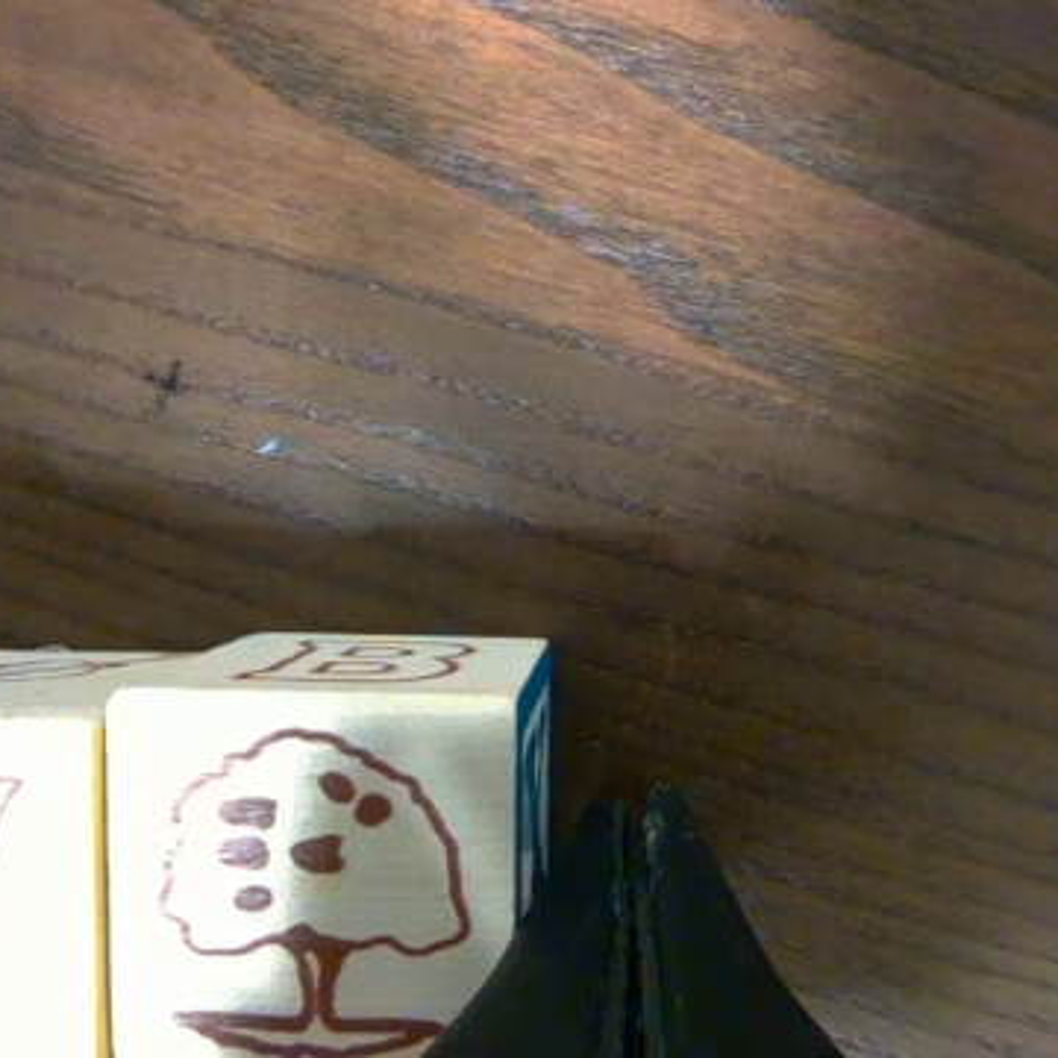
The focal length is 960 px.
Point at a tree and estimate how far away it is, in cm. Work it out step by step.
Pixel: (312, 865)
Edges: (163, 893), (462, 893)
Span in the image = 462 − 163 = 299 px
Actual span ≈ 2.3 cm
Depth = focal length × actual span / span in the image = 960 × 2.3 / 299 = 7.4 cm
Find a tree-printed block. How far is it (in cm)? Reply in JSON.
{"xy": [333, 762], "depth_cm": 7.1}
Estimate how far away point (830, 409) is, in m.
0.097
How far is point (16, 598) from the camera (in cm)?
10.0
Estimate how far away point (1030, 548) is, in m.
0.096
